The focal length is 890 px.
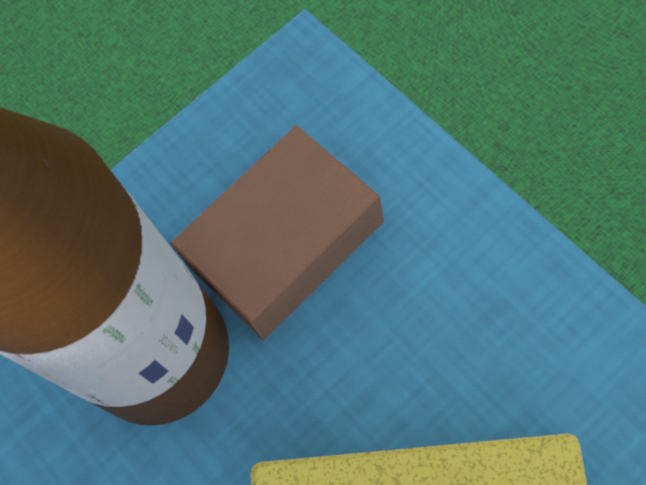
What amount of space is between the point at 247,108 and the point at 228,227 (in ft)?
0.243

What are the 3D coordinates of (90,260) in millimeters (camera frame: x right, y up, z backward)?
(-58, -5, -224)

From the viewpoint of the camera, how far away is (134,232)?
0.808ft

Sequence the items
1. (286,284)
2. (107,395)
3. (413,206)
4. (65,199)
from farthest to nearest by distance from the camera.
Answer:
(413,206), (286,284), (107,395), (65,199)

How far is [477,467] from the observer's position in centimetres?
30.2

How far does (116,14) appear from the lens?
4.277ft

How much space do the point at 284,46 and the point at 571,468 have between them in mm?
222

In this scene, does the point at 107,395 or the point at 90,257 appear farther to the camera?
the point at 107,395

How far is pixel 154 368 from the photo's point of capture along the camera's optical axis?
29.2 cm

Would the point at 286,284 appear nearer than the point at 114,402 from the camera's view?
No

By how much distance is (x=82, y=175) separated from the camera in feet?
0.732

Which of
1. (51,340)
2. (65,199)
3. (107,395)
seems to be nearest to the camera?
(65,199)

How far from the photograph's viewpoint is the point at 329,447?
340mm

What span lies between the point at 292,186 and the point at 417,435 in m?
0.107

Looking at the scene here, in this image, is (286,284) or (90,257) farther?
(286,284)

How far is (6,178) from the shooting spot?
199mm

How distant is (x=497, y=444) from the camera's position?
305 mm

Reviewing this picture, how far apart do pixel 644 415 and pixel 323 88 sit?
0.191 metres

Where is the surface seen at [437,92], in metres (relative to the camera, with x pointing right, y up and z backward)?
(0.153, 0.201, -1.195)

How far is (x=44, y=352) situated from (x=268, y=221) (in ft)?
0.402

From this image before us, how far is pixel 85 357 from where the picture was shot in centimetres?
25.6

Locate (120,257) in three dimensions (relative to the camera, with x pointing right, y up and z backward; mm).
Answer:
(-54, -4, -237)

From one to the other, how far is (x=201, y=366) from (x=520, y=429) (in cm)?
12.1
